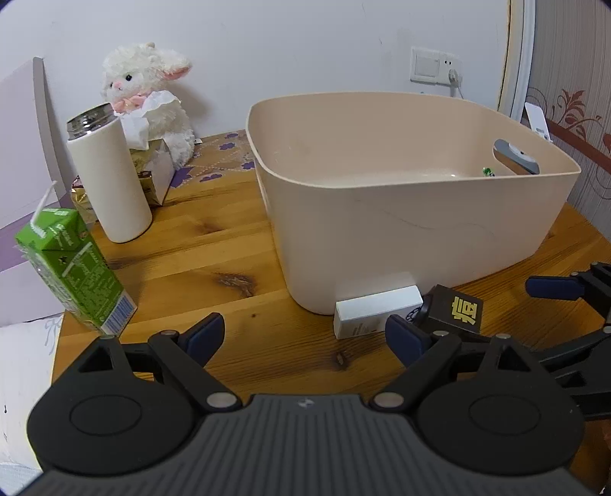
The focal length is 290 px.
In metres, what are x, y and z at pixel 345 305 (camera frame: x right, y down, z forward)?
(0.026, 0.038, 0.184)

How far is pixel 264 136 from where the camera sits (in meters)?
0.273

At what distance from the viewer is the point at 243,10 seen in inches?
14.91

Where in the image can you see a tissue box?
(153, 172)

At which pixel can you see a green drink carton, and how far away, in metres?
(73, 267), 0.148 metres

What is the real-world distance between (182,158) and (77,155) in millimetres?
221

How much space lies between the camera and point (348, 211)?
13.3 centimetres

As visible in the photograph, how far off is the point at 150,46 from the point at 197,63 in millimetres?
118

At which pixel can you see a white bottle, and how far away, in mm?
(109,179), 239 mm

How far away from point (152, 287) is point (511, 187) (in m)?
0.301

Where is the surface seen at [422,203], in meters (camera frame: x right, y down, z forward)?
(0.059, -0.023, 0.136)

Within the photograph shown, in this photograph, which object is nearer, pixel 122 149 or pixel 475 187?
pixel 475 187

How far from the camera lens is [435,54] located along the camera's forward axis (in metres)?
0.539

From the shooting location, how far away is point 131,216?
27.9 centimetres

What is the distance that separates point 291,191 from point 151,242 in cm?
23.0

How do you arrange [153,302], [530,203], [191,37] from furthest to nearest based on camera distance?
[191,37] > [153,302] > [530,203]

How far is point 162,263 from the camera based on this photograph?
0.263 m

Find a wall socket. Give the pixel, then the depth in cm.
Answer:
(435, 65), 55.8 cm

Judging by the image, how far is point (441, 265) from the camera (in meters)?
0.183

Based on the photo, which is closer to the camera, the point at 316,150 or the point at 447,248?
the point at 447,248

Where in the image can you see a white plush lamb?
(149, 95)

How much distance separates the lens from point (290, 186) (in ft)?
0.428

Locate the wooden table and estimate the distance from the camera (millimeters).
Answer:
[214,267], 258 millimeters
